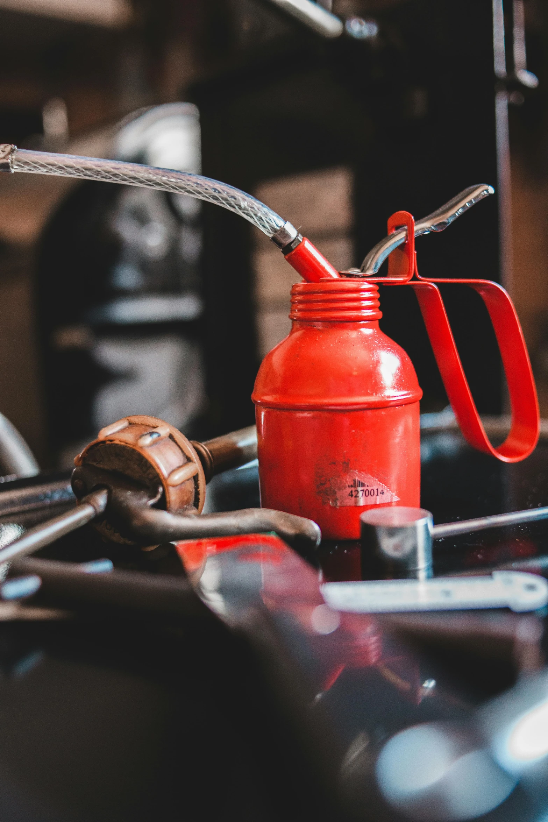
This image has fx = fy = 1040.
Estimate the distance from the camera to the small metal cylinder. 43 centimetres
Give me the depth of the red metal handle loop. 52 centimetres
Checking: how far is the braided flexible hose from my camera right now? 47 centimetres
